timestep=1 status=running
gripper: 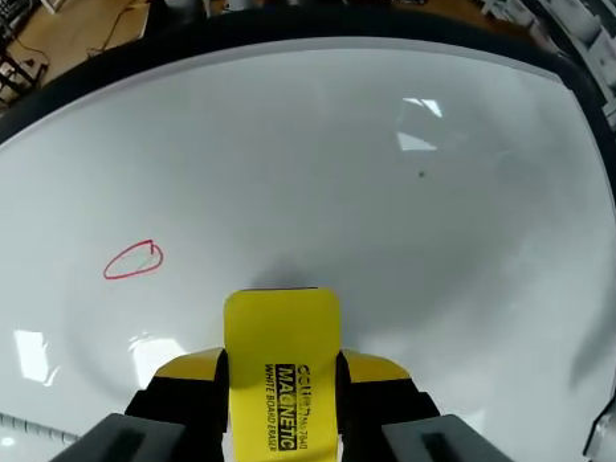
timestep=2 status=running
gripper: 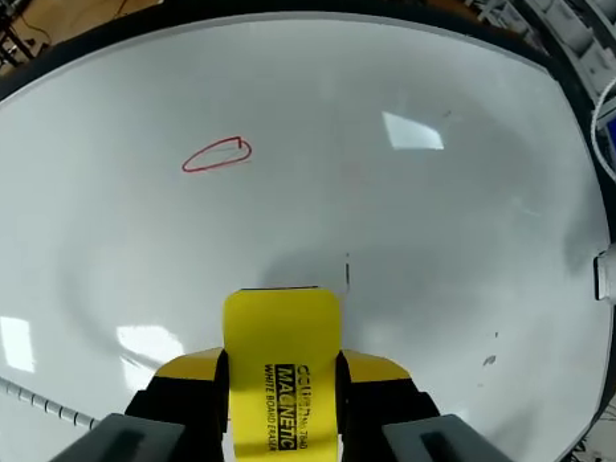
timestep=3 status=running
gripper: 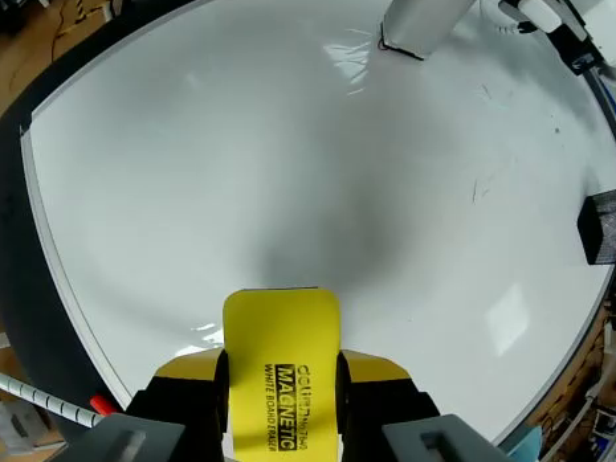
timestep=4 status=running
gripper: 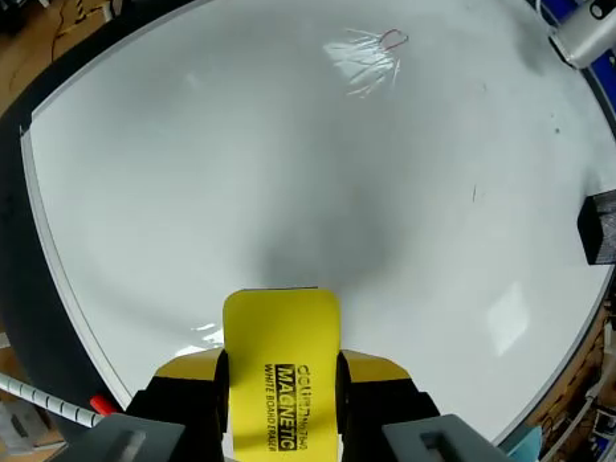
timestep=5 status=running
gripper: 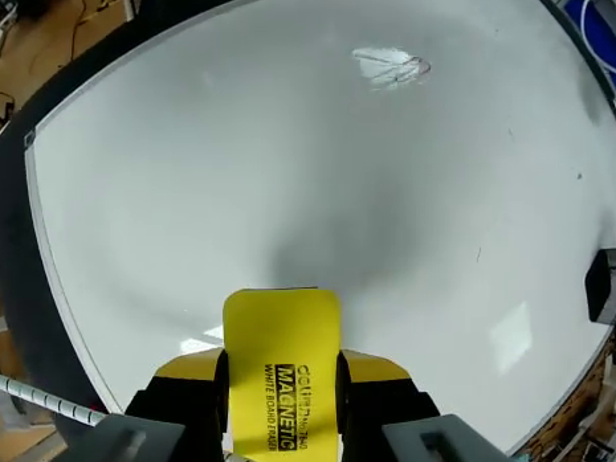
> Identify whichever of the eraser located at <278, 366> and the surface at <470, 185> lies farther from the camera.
The surface at <470, 185>.
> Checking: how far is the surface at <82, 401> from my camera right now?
16.4 cm.
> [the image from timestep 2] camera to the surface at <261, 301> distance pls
10.3 cm.
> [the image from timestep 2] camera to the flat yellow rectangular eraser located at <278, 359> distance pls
9.7 cm.
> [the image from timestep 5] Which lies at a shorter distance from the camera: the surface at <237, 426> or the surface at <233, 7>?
The surface at <237, 426>.
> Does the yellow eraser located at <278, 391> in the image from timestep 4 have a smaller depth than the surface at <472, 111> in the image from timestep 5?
Yes.
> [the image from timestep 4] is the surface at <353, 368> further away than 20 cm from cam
No.
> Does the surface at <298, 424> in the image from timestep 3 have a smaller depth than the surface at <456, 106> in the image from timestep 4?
Yes.
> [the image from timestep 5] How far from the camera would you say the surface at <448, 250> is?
19.4 cm.
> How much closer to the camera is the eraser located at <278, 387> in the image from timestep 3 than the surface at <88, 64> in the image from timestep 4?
8.5 cm.
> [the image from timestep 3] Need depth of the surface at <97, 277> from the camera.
16.8 cm.
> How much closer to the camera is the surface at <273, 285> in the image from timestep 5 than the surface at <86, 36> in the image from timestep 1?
90.2 cm.
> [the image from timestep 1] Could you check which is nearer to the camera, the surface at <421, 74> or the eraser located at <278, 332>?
The eraser located at <278, 332>.
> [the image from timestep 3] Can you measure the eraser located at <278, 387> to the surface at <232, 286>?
9.4 cm.
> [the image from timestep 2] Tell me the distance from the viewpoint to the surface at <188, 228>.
16.1 cm.
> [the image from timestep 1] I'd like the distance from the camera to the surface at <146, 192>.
15.4 cm.
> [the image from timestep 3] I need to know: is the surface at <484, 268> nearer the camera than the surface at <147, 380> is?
No.
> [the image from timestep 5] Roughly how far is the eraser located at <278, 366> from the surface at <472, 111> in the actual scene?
25.3 cm.
